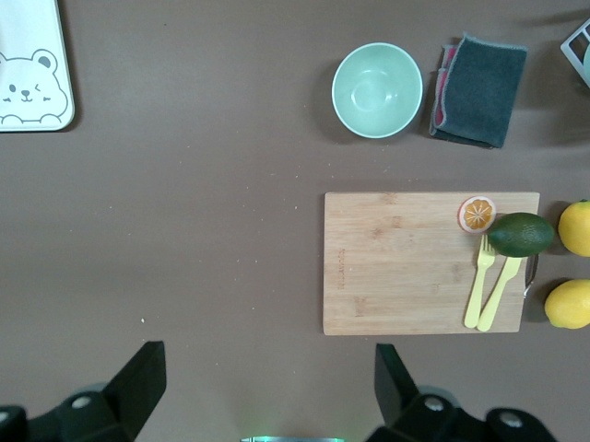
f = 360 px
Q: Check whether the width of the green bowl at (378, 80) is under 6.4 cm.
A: no
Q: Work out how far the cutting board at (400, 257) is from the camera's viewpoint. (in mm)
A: 564 mm
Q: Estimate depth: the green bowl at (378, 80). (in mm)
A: 500 mm
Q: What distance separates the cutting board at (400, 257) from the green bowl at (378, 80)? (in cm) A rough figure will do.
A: 27 cm
